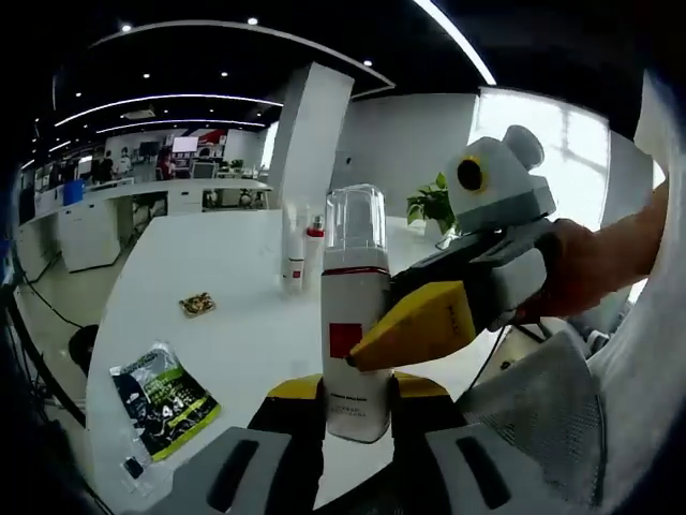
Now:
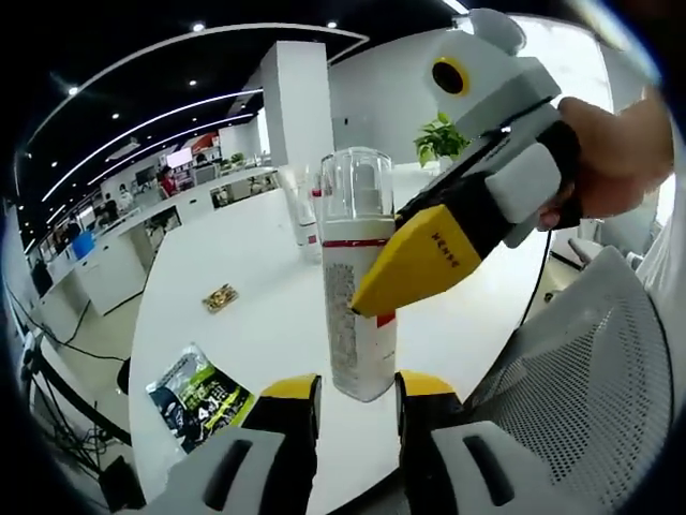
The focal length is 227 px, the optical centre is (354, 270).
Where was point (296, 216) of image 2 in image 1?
[287, 249]
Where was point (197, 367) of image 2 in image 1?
[166, 365]
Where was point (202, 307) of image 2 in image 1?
[178, 308]
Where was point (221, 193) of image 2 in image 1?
[212, 194]
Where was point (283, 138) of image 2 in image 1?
[286, 160]
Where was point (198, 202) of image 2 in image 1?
[189, 196]
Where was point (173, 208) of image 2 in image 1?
[164, 193]
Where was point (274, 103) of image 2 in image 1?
[289, 121]
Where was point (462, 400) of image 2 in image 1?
hidden
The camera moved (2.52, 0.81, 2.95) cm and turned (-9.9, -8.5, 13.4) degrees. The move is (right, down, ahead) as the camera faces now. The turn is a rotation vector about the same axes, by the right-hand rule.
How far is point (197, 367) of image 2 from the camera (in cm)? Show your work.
Match in image 1: (166, 365)
Lens distortion: too large to triangulate
Depth by eye ≈ 22.9 cm
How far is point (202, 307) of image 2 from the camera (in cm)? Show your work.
Match in image 1: (178, 308)
Lens distortion: too large to triangulate
Depth by eye ≈ 33.9 cm
